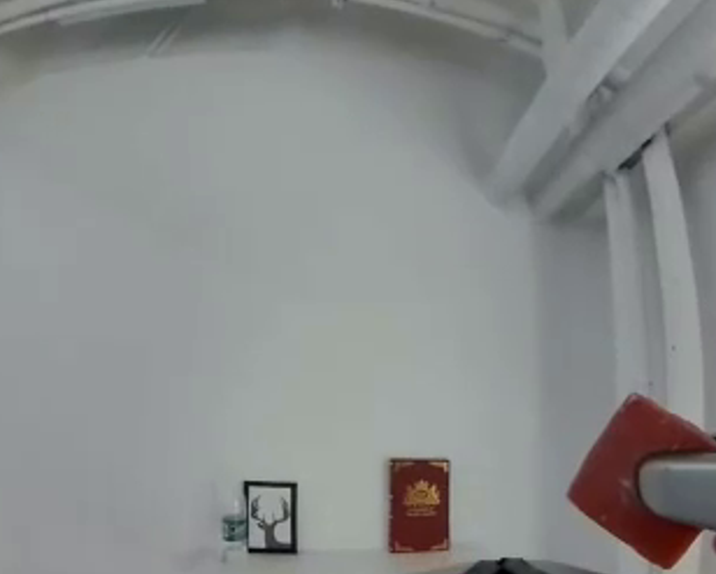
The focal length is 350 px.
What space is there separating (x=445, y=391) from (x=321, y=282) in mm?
501

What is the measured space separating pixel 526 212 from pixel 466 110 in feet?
1.736

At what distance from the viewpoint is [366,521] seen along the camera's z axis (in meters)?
0.862

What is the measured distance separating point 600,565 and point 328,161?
5.625ft

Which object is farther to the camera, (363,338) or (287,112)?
(287,112)

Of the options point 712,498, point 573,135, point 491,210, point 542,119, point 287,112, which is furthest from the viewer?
point 287,112

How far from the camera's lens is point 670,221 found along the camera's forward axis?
67.0 cm

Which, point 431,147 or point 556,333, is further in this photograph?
point 431,147

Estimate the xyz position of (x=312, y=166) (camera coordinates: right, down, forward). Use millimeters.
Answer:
(-165, -416, 1287)

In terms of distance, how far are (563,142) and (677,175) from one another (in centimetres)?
41.4

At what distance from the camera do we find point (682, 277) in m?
0.605

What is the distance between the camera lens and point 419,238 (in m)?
1.190

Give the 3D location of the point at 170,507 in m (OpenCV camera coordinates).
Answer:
(-0.577, 0.574, 0.889)

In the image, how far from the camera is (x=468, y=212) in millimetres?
1234

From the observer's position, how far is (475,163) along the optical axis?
1.319m

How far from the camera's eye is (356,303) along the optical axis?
1.103 m

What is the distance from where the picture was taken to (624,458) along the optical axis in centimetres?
10.0

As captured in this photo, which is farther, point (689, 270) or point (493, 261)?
point (493, 261)

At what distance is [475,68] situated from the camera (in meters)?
1.543

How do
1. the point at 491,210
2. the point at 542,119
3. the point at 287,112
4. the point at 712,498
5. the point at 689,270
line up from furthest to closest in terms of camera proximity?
the point at 287,112 → the point at 491,210 → the point at 542,119 → the point at 689,270 → the point at 712,498

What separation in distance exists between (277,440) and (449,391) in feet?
1.706

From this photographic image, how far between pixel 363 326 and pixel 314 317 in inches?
5.77

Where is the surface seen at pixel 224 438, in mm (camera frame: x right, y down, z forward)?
(-396, 399, 962)
